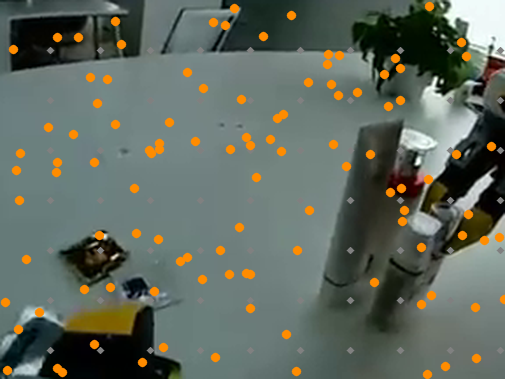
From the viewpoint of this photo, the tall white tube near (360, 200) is 276 mm away.
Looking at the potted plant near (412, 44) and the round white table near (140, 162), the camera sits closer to the round white table.
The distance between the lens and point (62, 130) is 600 mm.
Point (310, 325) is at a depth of 324 mm.
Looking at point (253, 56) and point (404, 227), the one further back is point (253, 56).
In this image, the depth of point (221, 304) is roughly 341 mm.
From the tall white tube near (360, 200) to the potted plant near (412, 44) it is 817 mm.
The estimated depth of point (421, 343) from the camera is 302 mm.
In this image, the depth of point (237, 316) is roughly 329 mm.
